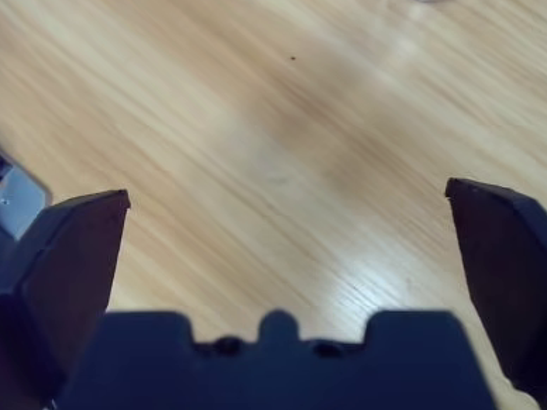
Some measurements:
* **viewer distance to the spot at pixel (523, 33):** 30 cm.
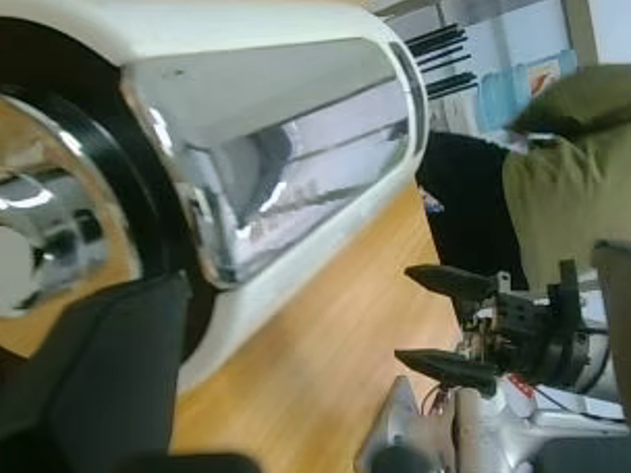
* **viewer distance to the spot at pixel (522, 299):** 48 cm.
